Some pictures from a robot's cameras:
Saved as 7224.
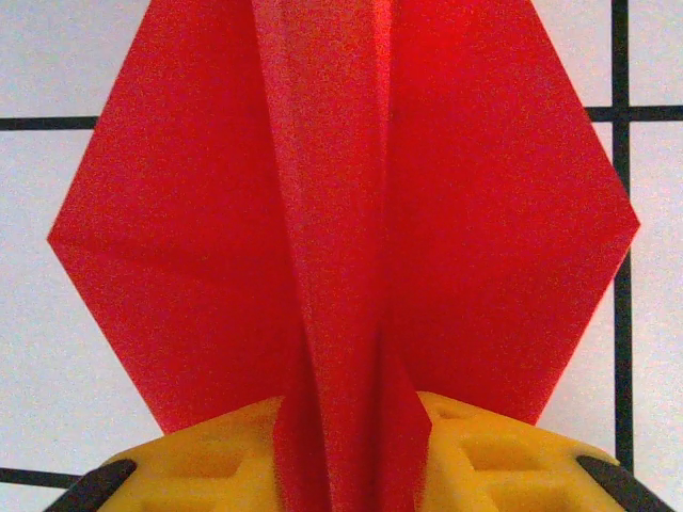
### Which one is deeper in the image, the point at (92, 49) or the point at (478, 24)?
point at (92, 49)

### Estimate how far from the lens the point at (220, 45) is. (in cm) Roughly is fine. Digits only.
10

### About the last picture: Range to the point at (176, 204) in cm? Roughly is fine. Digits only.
10

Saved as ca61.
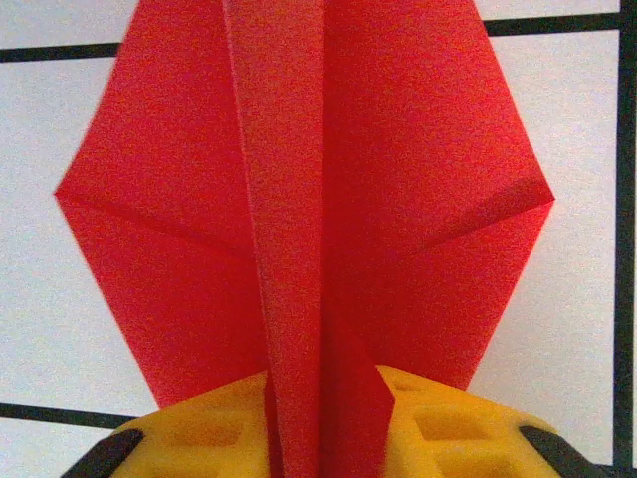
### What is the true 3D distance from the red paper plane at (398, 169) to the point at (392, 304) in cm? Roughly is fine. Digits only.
3

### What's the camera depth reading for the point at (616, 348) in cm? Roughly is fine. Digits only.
9

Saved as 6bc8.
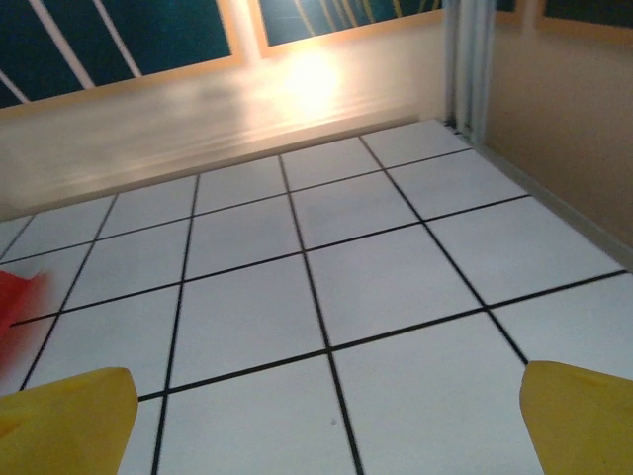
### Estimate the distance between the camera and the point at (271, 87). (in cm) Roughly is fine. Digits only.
47

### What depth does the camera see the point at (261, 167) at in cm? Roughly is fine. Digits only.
45

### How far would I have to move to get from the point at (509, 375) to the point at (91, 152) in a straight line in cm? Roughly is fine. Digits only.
49

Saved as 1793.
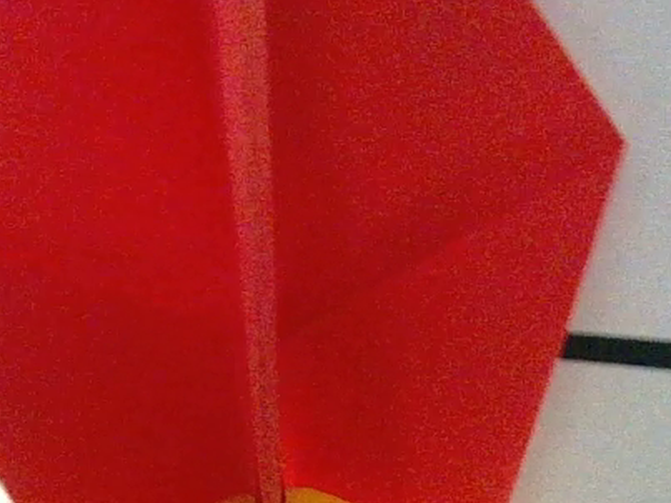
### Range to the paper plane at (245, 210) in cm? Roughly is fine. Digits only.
10

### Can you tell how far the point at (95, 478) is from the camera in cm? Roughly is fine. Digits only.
11

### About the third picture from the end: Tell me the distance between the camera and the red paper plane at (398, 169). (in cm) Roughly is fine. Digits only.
9

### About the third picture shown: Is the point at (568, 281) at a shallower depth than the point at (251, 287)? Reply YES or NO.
YES

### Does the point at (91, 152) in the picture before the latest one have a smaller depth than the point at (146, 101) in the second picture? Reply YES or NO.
NO

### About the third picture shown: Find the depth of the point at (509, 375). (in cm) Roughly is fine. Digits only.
20

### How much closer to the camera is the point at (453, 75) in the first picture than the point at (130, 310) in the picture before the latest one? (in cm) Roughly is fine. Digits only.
20

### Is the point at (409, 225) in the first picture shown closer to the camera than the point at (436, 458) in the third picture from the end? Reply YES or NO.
NO

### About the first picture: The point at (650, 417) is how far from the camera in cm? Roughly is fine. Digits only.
10

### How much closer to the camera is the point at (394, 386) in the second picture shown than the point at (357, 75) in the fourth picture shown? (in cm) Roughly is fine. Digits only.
2

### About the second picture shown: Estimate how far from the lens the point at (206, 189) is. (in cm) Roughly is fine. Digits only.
10

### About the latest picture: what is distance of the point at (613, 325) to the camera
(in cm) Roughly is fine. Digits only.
9

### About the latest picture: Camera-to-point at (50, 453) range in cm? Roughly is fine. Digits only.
11

